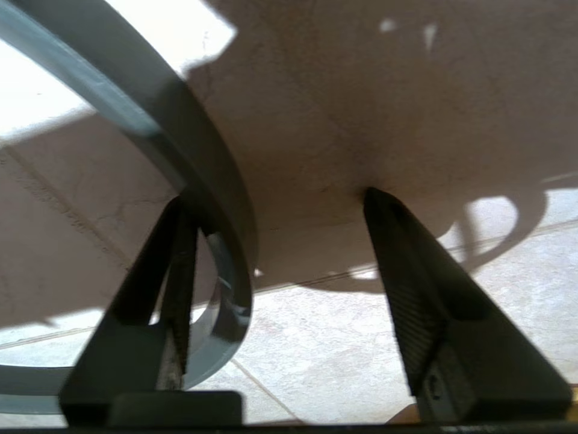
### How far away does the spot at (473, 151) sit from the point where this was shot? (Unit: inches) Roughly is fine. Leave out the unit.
5

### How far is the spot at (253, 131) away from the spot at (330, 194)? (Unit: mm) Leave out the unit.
35

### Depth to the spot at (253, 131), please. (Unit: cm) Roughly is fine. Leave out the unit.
11

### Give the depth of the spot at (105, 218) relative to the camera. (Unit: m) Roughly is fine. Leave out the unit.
0.13

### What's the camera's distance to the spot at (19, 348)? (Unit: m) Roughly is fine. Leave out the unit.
0.17

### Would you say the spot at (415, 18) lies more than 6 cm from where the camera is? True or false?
True.

